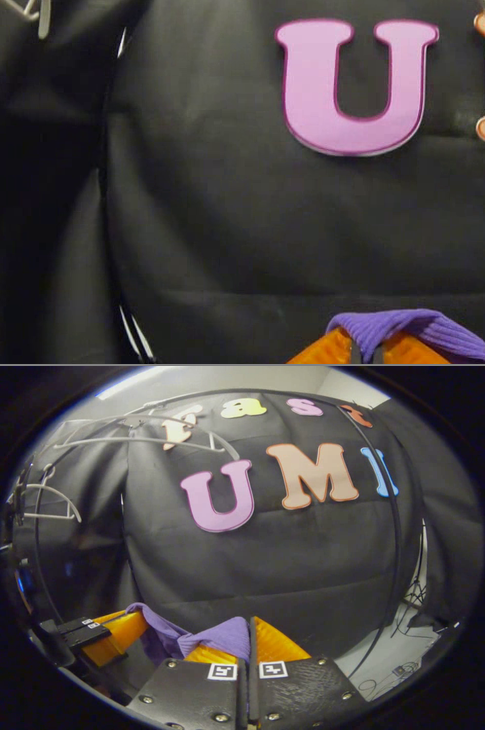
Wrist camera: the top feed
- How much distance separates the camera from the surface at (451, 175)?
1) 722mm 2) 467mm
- 2)
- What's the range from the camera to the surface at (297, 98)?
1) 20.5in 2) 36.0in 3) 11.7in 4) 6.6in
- 1)
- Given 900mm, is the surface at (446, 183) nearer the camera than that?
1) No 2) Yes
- 2)
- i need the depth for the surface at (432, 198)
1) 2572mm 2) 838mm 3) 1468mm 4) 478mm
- 4)
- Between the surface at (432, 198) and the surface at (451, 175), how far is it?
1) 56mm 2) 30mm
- 1)
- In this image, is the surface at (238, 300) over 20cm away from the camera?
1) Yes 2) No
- 1)
